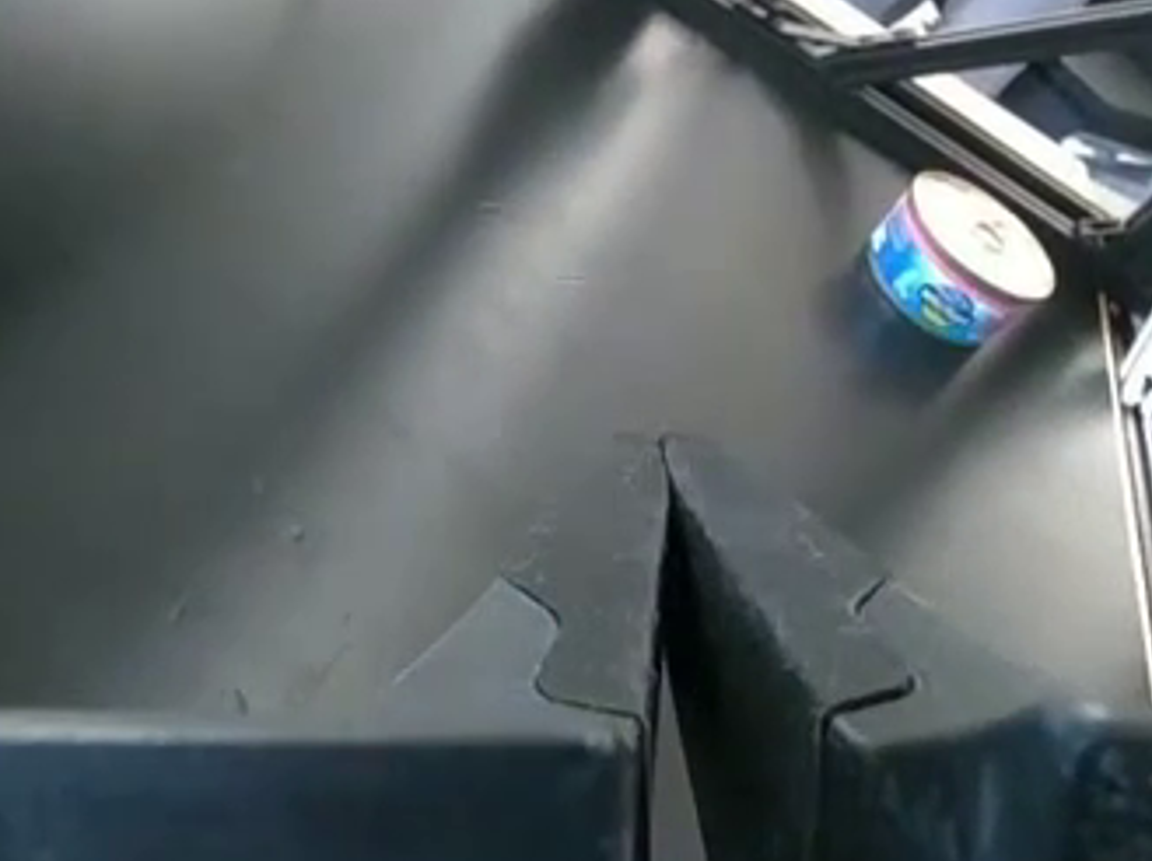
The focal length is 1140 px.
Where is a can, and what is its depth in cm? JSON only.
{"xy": [957, 253], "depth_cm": 54.2}
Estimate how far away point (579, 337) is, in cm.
43.4
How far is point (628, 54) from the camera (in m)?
0.61
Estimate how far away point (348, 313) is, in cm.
38.8
